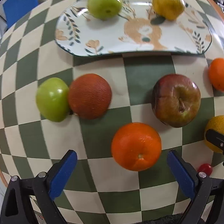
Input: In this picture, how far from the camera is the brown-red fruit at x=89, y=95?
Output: 11.5 cm
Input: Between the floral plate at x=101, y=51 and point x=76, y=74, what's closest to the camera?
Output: the floral plate at x=101, y=51
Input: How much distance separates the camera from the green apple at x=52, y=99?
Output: 12.5 cm
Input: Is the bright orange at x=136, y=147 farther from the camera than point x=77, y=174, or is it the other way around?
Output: point x=77, y=174
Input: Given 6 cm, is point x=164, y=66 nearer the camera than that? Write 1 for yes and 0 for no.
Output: 0
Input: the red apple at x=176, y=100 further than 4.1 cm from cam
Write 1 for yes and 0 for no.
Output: 1
